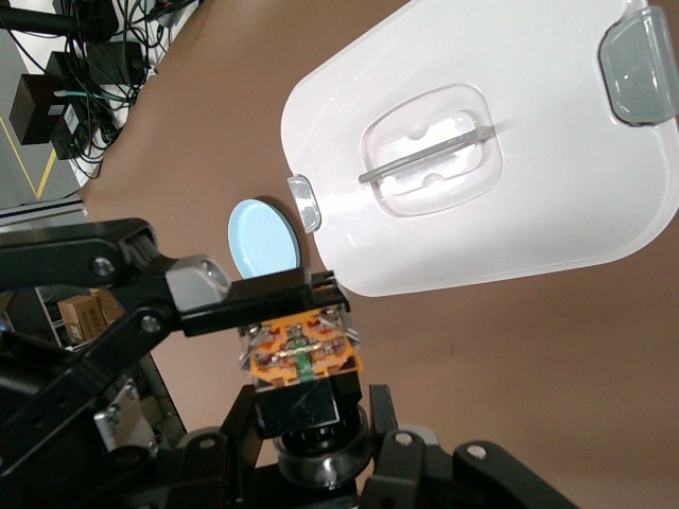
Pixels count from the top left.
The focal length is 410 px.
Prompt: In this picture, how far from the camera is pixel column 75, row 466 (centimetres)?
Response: Estimated at 11.3 centimetres.

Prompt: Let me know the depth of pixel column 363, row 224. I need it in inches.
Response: Depth: 16.7 inches.

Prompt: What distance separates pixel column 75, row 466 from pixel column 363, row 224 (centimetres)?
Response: 33.7 centimetres

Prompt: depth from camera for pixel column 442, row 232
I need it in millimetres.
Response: Pixel column 442, row 232 sits about 372 millimetres away.

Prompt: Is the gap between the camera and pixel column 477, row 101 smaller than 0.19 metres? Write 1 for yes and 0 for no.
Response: 0

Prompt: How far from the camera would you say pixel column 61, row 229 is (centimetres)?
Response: It's 10.2 centimetres away.

